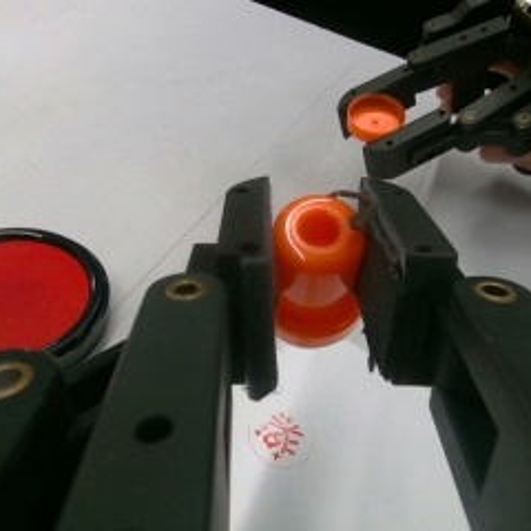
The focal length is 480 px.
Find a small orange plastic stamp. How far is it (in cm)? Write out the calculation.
Location: (372, 111)
Edges: (348, 117), (403, 117)
Apparent size = 403 - 348 = 55 px
True size ≈ 2.6 cm
Distance from the camera = focal length * true size / apparent size = 480 * 2.6 / 55 = 22.7 cm
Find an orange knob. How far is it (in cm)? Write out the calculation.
Location: (317, 244)
Edges: (319, 195), (319, 346)
Apparent size = 346 - 195 = 151 px
True size ≈ 3.2 cm
Distance from the camera = focal length * true size / apparent size = 480 * 3.2 / 151 = 10.2 cm
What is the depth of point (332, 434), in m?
0.174
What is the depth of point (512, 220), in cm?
29.8
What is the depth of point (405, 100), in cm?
23.8
